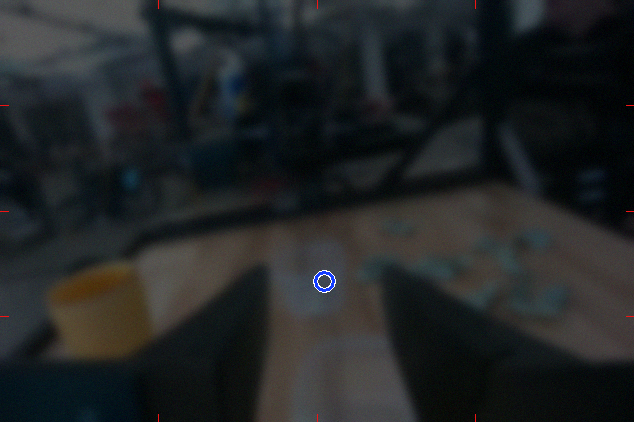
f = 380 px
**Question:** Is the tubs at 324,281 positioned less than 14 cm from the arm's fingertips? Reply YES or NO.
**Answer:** NO

